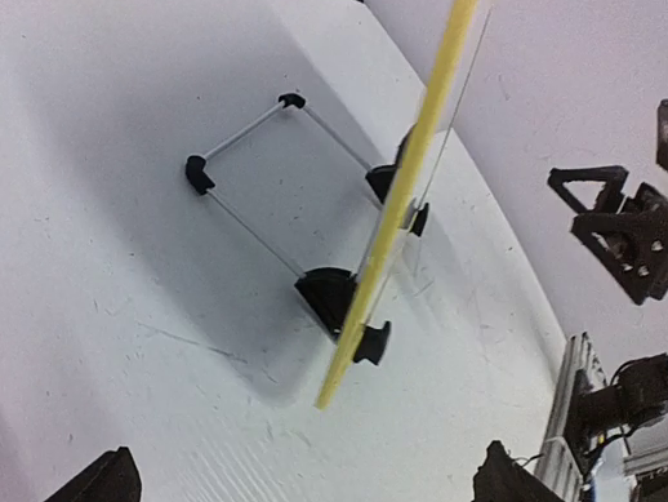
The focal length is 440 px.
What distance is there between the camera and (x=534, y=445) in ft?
1.418

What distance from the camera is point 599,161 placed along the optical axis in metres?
0.623

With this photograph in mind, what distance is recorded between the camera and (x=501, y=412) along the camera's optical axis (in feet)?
1.332

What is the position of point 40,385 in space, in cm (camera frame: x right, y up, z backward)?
(-11.9, -5.5, -14.5)

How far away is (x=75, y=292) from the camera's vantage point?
0.174 m

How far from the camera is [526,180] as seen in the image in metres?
0.690

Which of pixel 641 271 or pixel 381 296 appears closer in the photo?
pixel 641 271

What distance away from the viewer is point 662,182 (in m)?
0.570

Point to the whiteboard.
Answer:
[413, 172]

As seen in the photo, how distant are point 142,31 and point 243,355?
247mm

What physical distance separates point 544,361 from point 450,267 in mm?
247

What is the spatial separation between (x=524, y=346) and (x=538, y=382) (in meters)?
0.052

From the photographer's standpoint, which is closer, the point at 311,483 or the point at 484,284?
the point at 311,483

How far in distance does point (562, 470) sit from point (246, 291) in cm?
45.2

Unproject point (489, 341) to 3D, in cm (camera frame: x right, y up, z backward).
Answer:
(16.9, -9.7, -45.1)

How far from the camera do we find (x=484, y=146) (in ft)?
2.340

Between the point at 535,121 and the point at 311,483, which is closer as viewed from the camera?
the point at 311,483

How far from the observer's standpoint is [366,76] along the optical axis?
541mm
